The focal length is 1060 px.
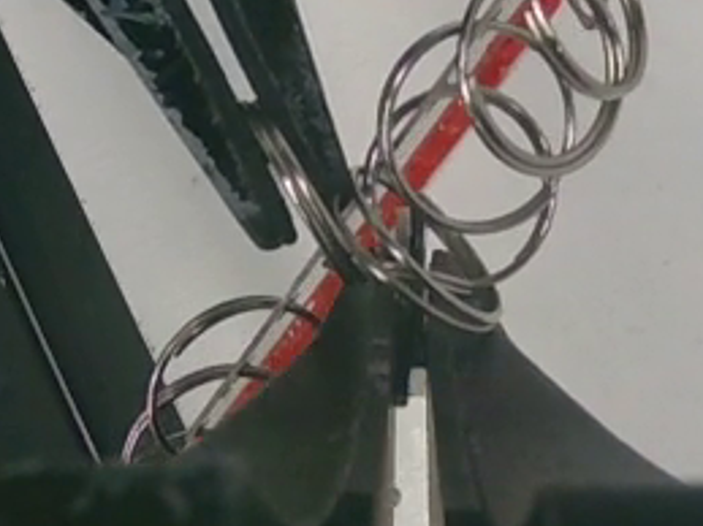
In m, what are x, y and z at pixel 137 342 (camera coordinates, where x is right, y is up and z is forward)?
(-0.082, -0.030, 0.419)

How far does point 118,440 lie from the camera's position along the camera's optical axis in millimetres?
415

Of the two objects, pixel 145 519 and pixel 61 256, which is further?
pixel 61 256

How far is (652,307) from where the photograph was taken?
1.397ft

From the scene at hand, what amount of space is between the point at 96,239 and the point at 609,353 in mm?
208

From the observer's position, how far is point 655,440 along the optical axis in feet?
1.376

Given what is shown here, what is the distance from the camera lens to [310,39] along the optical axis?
0.435m

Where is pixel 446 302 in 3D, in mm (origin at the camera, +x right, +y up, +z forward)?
(11, -4, 122)

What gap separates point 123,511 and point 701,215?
42.5cm

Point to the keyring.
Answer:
[489, 98]

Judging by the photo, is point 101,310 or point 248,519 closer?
point 248,519

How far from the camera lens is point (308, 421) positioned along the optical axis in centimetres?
9.0

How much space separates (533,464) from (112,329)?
0.357m

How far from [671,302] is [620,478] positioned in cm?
36.7

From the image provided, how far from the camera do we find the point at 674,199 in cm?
43.2

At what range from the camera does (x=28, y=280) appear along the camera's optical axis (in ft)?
1.384

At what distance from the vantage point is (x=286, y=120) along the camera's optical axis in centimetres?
11.9
